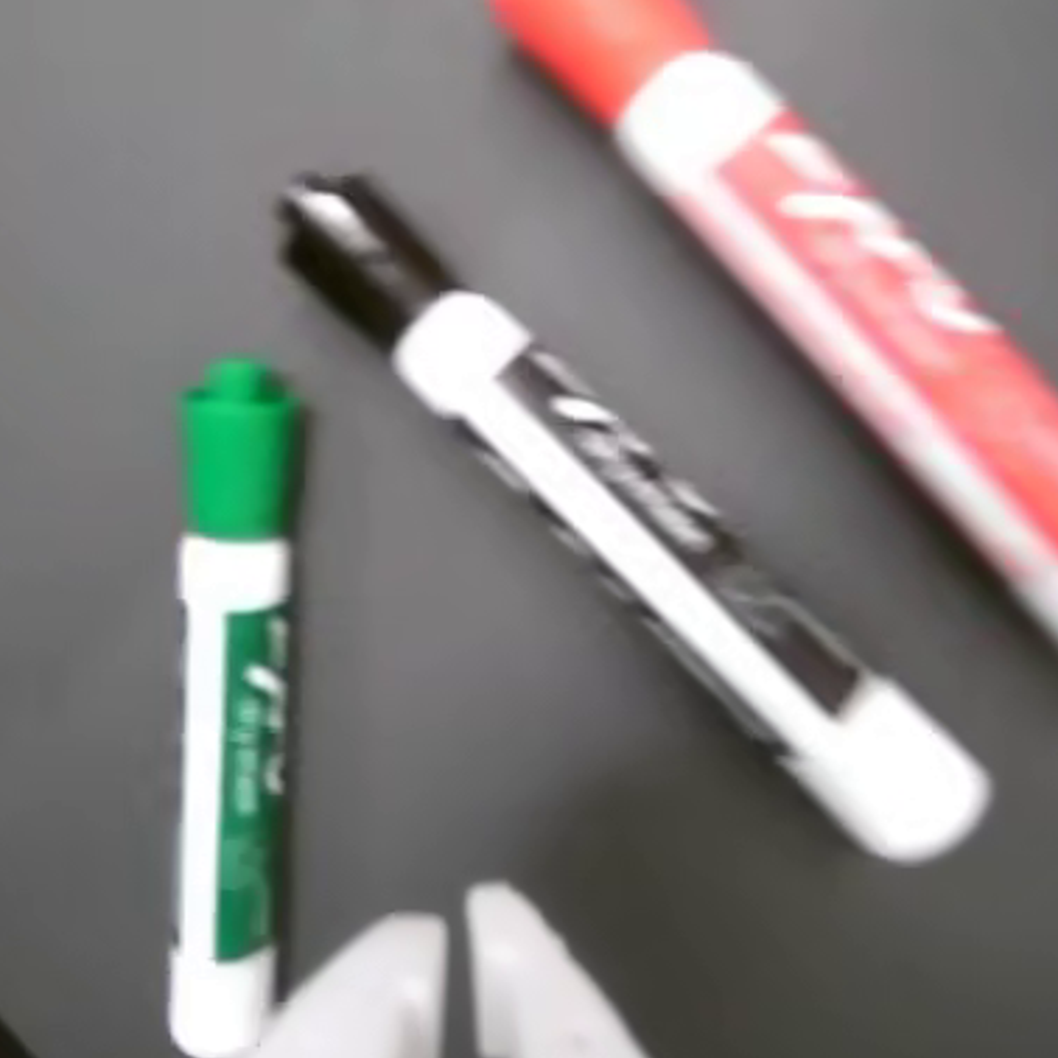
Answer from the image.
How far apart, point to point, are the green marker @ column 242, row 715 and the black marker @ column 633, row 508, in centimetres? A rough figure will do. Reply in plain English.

The green marker @ column 242, row 715 and the black marker @ column 633, row 508 are 8 centimetres apart.

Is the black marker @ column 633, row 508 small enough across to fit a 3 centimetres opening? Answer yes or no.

yes

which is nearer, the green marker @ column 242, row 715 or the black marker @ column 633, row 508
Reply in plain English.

Depth-wise, of the green marker @ column 242, row 715 and the black marker @ column 633, row 508, the nearer is the black marker.

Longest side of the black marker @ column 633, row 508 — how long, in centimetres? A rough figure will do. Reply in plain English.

Lengthwise, the black marker @ column 633, row 508 comes in at around 13 centimetres.

